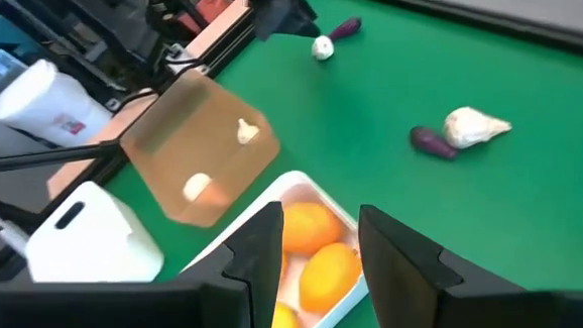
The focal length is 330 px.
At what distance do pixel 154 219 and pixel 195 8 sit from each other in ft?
5.857

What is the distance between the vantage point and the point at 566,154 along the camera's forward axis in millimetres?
327

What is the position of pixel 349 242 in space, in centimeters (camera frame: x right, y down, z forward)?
(6.3, 8.6, 35.8)

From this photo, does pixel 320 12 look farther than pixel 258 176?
Yes

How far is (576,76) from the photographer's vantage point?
36.0 centimetres

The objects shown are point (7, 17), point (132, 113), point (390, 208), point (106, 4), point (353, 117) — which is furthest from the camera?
point (7, 17)

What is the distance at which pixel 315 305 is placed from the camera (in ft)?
1.031

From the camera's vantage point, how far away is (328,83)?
1.704ft

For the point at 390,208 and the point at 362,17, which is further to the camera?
the point at 362,17

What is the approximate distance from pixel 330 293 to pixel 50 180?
29.37 inches

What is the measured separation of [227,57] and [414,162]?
0.444m

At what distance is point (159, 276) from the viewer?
47.5 centimetres

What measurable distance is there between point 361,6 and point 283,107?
239mm

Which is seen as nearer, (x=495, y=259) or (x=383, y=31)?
(x=495, y=259)

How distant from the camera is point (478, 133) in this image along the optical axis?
346 millimetres

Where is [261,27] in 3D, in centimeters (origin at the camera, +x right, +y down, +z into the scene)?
(-3.5, -16.2, 38.7)

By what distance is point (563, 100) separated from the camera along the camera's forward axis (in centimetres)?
35.3

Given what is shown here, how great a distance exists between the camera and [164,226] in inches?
20.49

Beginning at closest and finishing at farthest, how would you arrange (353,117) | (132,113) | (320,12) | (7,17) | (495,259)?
(495,259) < (353,117) < (320,12) < (132,113) < (7,17)

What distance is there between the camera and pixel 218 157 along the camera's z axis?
1.769 feet

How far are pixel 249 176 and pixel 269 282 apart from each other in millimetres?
400

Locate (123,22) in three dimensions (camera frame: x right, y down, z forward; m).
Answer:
(-0.280, -0.235, 0.538)

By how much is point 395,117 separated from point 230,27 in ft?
1.450
